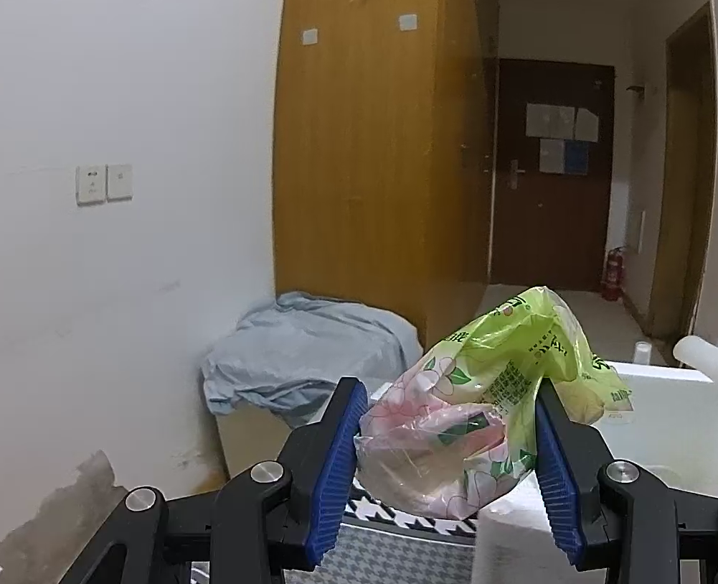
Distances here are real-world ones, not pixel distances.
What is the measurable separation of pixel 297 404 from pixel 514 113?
3.33 m

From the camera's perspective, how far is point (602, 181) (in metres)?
3.32

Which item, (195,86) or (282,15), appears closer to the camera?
(195,86)

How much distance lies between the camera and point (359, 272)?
1.56m

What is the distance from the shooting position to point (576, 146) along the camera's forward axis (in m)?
3.33

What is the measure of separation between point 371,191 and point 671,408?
1304 millimetres

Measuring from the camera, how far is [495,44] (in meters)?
3.05

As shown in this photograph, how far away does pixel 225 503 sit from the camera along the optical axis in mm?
75

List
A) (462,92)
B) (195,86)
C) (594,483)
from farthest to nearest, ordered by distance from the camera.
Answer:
(462,92) > (195,86) > (594,483)

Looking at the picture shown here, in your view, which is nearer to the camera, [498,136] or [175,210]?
[175,210]

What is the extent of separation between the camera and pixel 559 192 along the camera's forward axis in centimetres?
349.2

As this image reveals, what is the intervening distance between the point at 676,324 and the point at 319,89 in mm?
2572

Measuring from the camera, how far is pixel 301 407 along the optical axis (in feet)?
3.74

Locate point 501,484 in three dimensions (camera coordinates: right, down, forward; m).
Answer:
(0.033, 0.048, 0.098)

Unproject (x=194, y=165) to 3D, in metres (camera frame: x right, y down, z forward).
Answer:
(-0.487, -0.352, 1.183)

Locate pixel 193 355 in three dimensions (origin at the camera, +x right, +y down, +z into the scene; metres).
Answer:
(-0.507, 0.193, 1.267)

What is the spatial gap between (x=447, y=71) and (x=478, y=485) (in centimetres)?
164.5

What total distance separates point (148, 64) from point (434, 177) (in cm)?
98.8

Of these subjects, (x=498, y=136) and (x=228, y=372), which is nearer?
(x=228, y=372)

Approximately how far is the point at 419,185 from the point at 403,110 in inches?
10.16

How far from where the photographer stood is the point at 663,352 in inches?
88.58

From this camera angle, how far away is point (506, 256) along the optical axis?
3810mm

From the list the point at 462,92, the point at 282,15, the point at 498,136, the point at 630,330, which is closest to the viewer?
the point at 282,15
